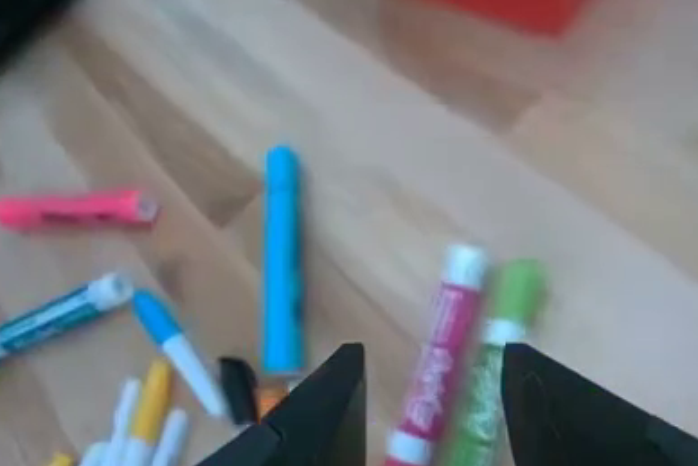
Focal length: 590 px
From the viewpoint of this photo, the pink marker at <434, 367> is 238 millimetres away.
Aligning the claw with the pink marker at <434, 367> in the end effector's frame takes 12 millimetres to the right and 68 millimetres down.
